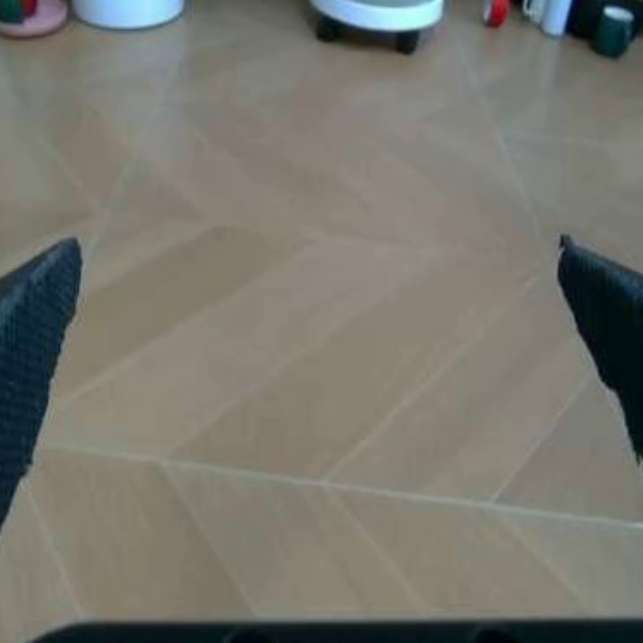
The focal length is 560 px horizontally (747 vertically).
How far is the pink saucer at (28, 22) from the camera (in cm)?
167.2
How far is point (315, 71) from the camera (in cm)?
149.9
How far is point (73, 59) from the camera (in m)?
1.484
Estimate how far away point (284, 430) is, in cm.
73.2
